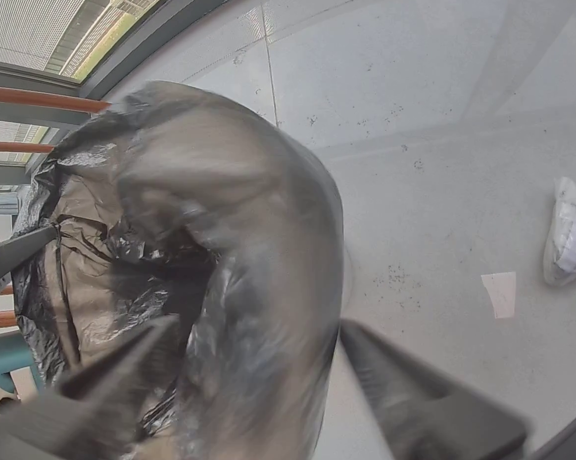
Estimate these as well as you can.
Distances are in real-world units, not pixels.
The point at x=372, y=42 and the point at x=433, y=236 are 26.9 cm apart.
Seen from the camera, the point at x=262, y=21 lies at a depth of 36.0 cm.
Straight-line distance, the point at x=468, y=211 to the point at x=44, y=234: 42.7 cm.
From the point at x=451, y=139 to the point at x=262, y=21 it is 36.3 cm.
